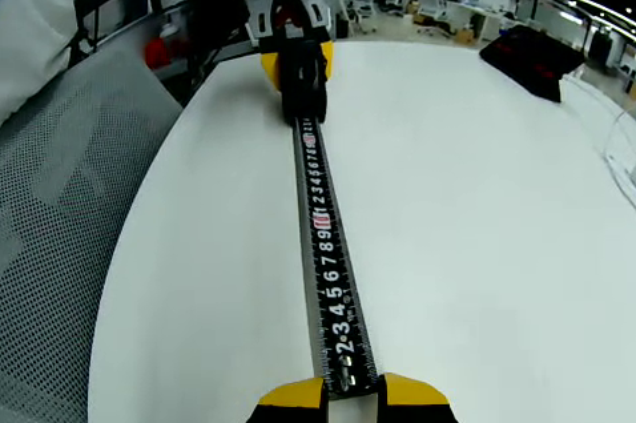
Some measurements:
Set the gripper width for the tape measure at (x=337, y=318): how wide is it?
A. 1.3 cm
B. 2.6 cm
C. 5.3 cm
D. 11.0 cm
B. 2.6 cm
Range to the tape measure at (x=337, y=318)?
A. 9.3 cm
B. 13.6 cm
B. 13.6 cm
